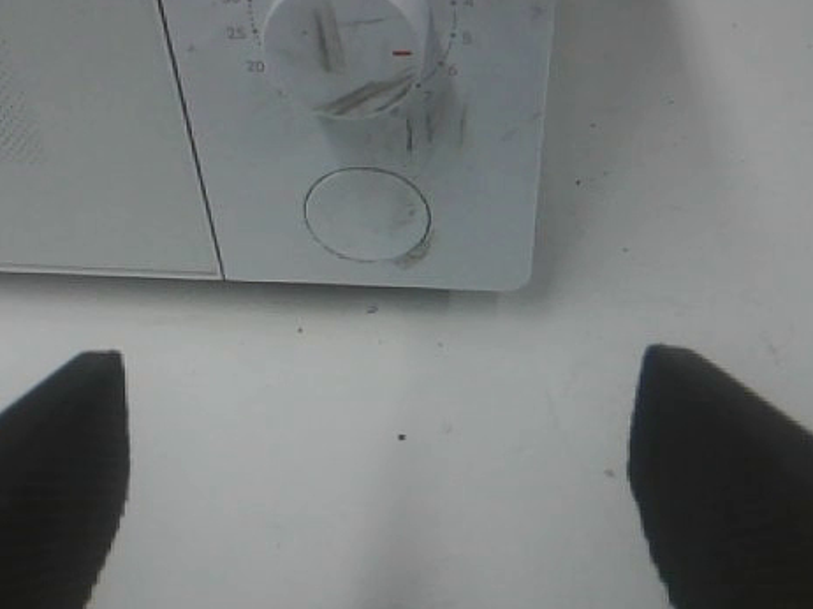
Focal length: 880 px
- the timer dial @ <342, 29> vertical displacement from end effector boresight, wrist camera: up: 3.5 cm
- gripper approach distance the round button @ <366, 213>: 12.7 cm
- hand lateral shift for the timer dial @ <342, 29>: left: 0.6 cm
